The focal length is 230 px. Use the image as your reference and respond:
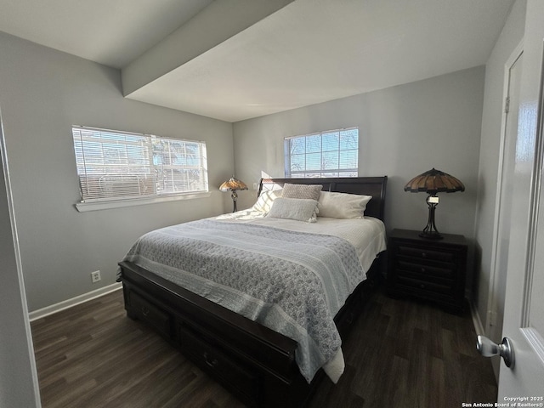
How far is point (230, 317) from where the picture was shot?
4.46ft

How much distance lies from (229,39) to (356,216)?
2.09m

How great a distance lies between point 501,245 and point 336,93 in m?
2.25

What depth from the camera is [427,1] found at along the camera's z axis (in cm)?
138

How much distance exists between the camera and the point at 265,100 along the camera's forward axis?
121 inches

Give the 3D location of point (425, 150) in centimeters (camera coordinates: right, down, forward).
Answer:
(172, -60, 254)

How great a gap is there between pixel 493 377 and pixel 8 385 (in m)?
2.29

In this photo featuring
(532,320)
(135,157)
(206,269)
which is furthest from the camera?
(135,157)

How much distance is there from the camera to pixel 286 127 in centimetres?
357

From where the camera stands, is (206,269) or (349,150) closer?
(206,269)

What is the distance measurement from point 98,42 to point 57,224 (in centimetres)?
184

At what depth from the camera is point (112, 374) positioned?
5.14ft

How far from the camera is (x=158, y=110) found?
313 centimetres

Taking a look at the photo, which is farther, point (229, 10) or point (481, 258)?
point (481, 258)

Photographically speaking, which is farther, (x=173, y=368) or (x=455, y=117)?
(x=455, y=117)

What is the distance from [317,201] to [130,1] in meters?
2.46

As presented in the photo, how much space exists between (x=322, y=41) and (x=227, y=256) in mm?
1770

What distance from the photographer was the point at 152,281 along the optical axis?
1.81m

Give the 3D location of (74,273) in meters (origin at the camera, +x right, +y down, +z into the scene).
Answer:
(-2.13, 0.75, 2.45)

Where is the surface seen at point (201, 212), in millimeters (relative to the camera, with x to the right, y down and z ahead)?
(-1183, 135, 3789)

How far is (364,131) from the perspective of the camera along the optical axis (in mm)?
2910

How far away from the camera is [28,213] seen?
84.6 inches

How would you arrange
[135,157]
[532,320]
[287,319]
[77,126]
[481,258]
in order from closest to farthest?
[532,320] → [287,319] → [481,258] → [77,126] → [135,157]
